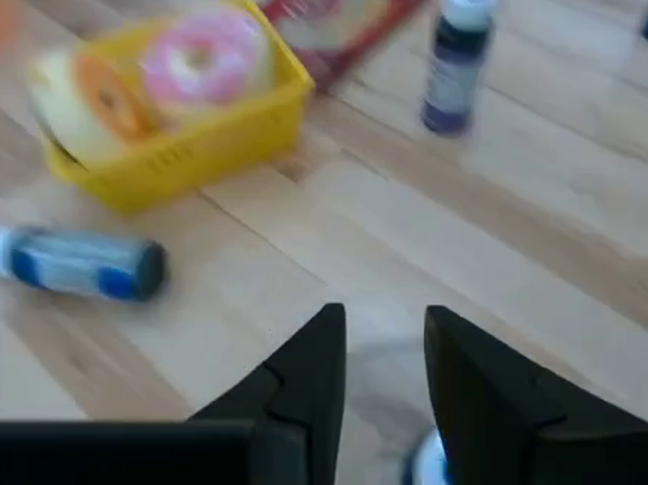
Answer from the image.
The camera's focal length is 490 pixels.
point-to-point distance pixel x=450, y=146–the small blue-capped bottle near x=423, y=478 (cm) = 21
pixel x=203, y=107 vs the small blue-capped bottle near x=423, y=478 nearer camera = small blue-capped bottle near x=423, y=478
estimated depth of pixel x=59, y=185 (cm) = 34
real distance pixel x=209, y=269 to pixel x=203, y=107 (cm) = 10
